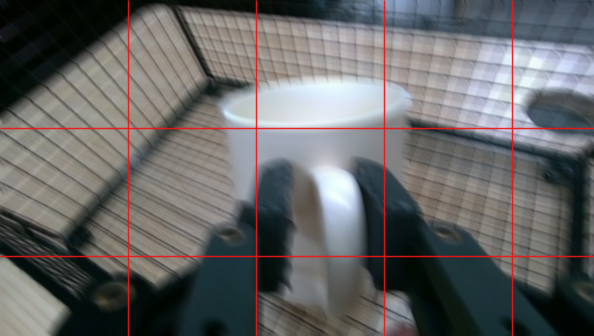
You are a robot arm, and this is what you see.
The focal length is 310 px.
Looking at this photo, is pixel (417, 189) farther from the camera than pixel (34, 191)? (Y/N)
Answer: N
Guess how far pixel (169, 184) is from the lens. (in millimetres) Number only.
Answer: 257
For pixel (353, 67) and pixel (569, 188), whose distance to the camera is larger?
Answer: pixel (353, 67)
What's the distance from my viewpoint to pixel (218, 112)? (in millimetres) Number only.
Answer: 300
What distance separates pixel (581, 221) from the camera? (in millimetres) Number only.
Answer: 174
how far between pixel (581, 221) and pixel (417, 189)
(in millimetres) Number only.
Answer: 90
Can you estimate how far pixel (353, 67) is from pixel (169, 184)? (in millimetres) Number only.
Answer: 194
